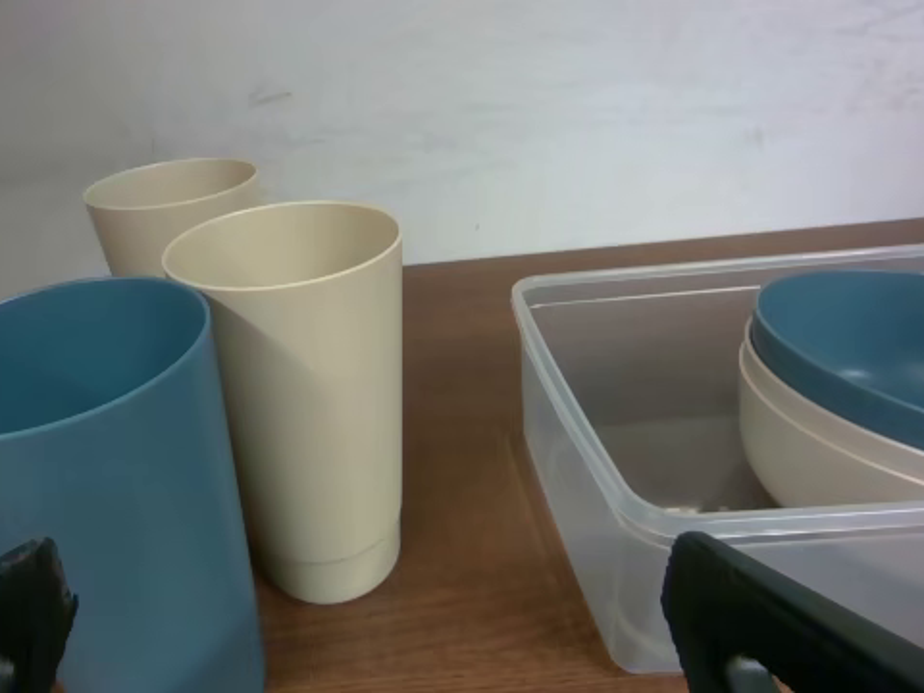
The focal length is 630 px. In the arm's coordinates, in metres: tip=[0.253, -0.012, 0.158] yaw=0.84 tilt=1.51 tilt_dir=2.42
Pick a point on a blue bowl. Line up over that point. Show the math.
Blue bowl: pixel (869, 337)
Where the gripper would land: below the image
Offset right in the image ≈ 0.271 m
Offset up in the image ≈ 0.240 m
Image right, in the arm's axes = (cos(yaw), sin(yaw)) = (cos(0.84), sin(0.84)) = (0.667, 0.745)
Image up, in the arm's axes = (-sin(yaw), cos(yaw)) = (-0.745, 0.667)
Move = offset right · image right + offset up · image up = 0.271 · (0.667, 0.745) + 0.240 · (-0.745, 0.667) = (0.002, 0.362) m
Target = tip + move = (0.253, -0.012) + (0.002, 0.362) = (0.255, 0.350) m
Distance to move = √(0.002² + 0.362²) = 0.362 m
Lined up before the move (within 0.02 m)? 0.362 ≥ 0.02, so no
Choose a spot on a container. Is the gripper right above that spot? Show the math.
Container: pixel (630, 330)
Where the gripper would land: below the image
Offset right in the image ≈ 0.141 m
Offset up in the image ≈ 0.252 m
Image right, in the arm's axes = (cos(yaw), sin(yaw)) = (cos(0.84), sin(0.84)) = (0.667, 0.745)
Image up, in the arm's axes = (-sin(yaw), cos(yaw)) = (-0.745, 0.667)
Move = offset right · image right + offset up · image up = 0.141 · (0.667, 0.745) + 0.252 · (-0.745, 0.667) = (-0.094, 0.273) m
Target = tip + move = (0.253, -0.012) + (-0.094, 0.273) = (0.159, 0.261) m
Distance to move = √((-0.094)² + 0.273²) = 0.289 m
Lined up (within 0.02 m)? 0.289 ≥ 0.02, so no
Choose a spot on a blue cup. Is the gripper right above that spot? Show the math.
Blue cup: pixel (60, 424)
Where the gripper would land: below the image
Offset right in the image ≈ -0.079 m
Offset up in the image ≈ 0.062 m
Image right, in the arm's axes = (cos(yaw), sin(yaw)) = (cos(0.84), sin(0.84)) = (0.667, 0.745)
Image up, in the arm's axes = (-sin(yaw), cos(yaw)) = (-0.745, 0.667)
Move = offset right · image right + offset up · image up = -0.079 · (0.667, 0.745) + 0.062 · (-0.745, 0.667) = (-0.099, -0.018) m
Target = tip + move = (0.253, -0.012) + (-0.099, -0.018) = (0.154, -0.030) m
Distance to move = √((-0.099)² + (-0.018)²) = 0.101 m
Lined up (within 0.02 m)? 0.101 ≥ 0.02, so no
